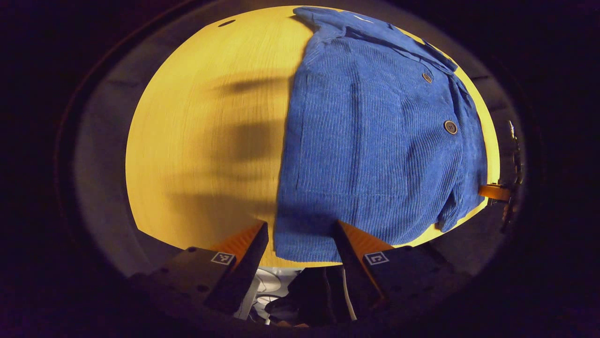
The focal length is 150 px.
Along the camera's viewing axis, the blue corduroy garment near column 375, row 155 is 12.2 cm out.
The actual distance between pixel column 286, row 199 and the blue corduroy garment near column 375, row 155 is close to 9.1 cm.
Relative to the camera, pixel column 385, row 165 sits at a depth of 12.4 cm.
